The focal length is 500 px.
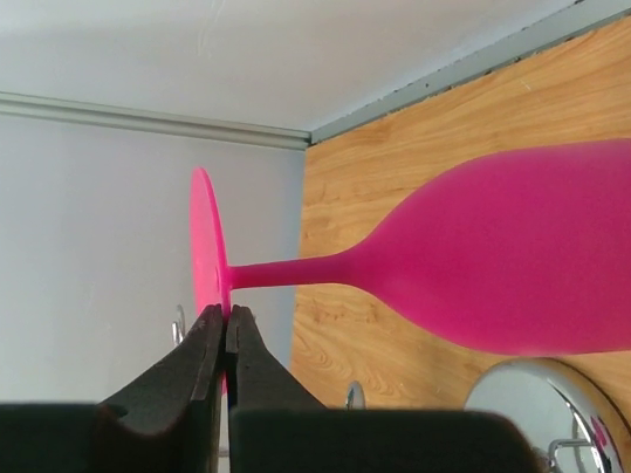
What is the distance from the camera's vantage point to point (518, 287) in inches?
5.31

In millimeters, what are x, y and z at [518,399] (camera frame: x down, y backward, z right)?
(118, -379, 144)

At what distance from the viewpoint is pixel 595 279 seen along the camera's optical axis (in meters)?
0.135

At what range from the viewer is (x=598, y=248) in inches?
5.29

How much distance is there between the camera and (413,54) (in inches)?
20.79

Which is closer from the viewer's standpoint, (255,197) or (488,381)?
(488,381)

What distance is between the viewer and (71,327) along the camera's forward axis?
0.803 m

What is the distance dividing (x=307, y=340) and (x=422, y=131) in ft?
1.313

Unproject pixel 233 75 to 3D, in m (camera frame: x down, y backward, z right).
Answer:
(-0.202, -0.629, -0.104)

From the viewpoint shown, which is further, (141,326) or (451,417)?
(141,326)

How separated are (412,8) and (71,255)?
651mm

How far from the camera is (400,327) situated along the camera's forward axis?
568mm

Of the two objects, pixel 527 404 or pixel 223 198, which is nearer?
pixel 527 404

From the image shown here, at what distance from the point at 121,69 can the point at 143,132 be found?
0.235 meters

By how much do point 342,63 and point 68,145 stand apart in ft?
1.632

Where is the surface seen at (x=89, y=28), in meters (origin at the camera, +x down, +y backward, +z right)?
(-0.212, -0.491, -0.230)

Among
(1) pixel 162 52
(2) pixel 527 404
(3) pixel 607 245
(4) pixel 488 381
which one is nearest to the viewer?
(3) pixel 607 245

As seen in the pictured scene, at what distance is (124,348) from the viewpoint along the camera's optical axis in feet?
2.743

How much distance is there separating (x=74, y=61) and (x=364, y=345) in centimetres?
50.4

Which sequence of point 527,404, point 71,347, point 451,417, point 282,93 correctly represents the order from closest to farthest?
point 451,417, point 527,404, point 282,93, point 71,347

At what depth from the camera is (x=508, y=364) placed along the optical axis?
0.398 metres

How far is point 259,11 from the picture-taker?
0.446 m

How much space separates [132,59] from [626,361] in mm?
552
